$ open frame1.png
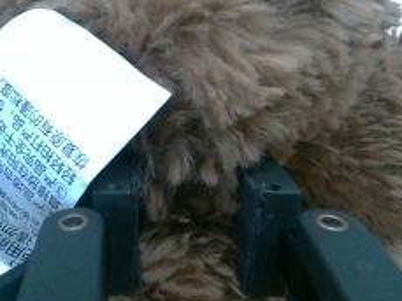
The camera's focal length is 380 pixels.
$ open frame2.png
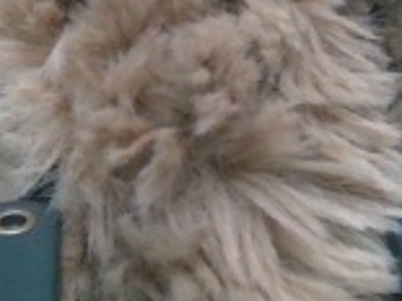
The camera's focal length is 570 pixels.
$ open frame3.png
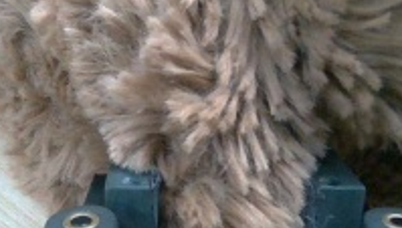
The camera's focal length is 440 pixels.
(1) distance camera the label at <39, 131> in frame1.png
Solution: About 8.0 cm from the camera.
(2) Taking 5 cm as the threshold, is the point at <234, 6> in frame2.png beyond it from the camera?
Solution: Yes.
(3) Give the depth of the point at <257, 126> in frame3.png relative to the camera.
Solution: The point at <257, 126> in frame3.png sits about 7.7 cm away.
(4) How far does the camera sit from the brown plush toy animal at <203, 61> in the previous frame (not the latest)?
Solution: It's about 7.4 cm away.
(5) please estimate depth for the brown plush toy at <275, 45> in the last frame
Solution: Roughly 7.7 cm.
